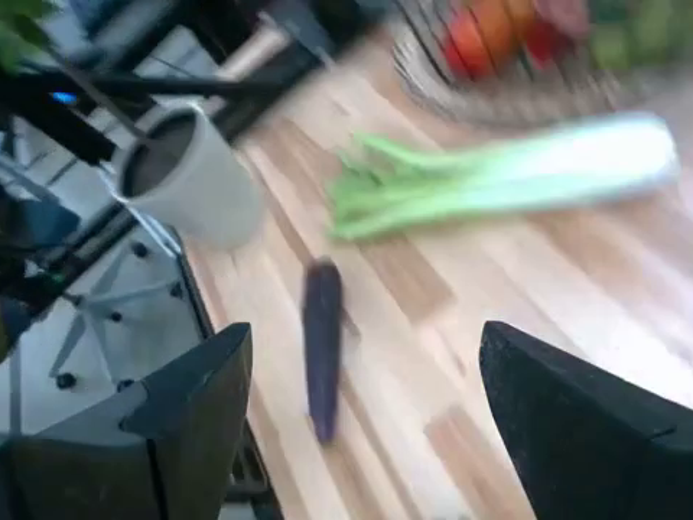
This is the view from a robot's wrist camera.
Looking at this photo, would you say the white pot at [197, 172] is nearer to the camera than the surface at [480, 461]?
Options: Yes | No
No
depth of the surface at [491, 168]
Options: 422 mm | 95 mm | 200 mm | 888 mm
422 mm
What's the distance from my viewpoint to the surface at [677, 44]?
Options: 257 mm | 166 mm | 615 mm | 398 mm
398 mm
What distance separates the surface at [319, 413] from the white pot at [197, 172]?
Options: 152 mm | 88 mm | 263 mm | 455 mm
263 mm
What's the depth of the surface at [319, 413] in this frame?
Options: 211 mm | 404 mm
404 mm
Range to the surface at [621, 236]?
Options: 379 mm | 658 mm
379 mm
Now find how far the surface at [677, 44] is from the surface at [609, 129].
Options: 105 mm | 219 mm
105 mm
